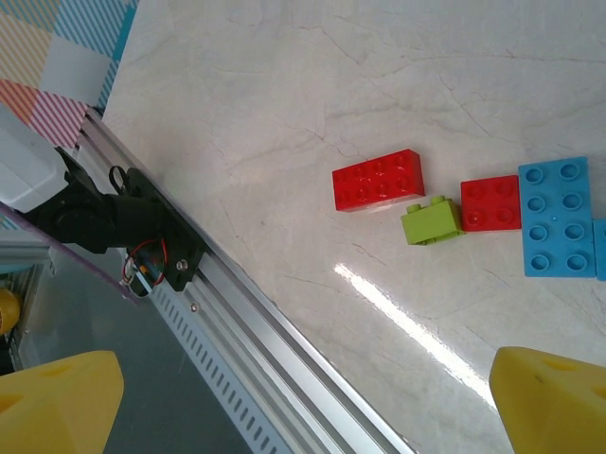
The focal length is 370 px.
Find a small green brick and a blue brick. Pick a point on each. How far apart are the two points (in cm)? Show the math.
Small green brick: at (430, 224), depth ≈ 22.8 cm
Blue brick: at (554, 186), depth ≈ 19.9 cm
Offset across the image ≈ 6.1 cm
Depth offset = 22.8 - 19.9 = 2.9 cm
Distance = √(offset across the image² + depth offset²) = √(6.1² + 2.9²) = 6.8 cm
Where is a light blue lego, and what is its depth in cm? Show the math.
Pixel: (600, 222)
Opposite edges: (599, 219), (599, 280)
Size in pixels = 280 - 219 = 61 px
Actual size ≈ 3.1 cm
Distance = focal length · actual size / size in pixels = 370 · 3.1 / 61 = 18.8 cm
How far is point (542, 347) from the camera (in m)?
0.214
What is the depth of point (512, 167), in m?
0.230
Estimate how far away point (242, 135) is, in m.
0.385
